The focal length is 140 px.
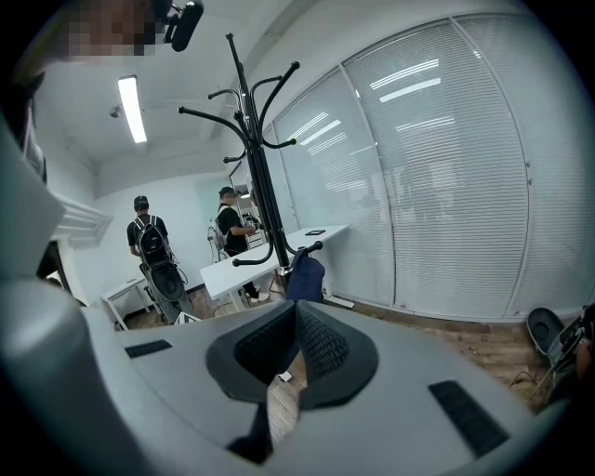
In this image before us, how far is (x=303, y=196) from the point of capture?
1.616 meters

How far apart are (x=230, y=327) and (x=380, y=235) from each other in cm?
130.5

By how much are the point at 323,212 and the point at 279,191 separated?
0.751 metres

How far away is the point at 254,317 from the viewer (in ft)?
0.256

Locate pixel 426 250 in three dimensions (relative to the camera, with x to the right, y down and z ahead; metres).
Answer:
(0.995, 0.109, 0.879)

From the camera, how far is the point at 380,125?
810 mm

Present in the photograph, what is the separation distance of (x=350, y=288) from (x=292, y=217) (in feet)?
3.826

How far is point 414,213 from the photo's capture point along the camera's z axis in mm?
876

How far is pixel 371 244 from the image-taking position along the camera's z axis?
1.223 m

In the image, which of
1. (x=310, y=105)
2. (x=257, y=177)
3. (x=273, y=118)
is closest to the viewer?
(x=257, y=177)

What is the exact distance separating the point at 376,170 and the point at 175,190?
3691mm

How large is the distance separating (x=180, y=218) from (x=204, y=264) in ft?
3.892

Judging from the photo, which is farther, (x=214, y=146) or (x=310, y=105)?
(x=214, y=146)

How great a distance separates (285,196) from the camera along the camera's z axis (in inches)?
71.60

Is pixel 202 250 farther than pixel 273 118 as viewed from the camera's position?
Yes

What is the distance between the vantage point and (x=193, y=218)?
8.994 feet

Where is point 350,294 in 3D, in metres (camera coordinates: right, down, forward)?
(0.618, 0.700, 1.586)

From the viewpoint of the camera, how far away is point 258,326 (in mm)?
69

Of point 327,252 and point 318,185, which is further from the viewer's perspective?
point 327,252

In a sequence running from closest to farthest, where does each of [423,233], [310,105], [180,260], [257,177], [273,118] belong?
[257,177] < [423,233] < [310,105] < [273,118] < [180,260]

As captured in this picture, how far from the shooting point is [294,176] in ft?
5.270

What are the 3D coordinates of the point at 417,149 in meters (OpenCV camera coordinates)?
(0.817, -0.603, 0.702)

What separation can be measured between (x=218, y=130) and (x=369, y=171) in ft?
11.697
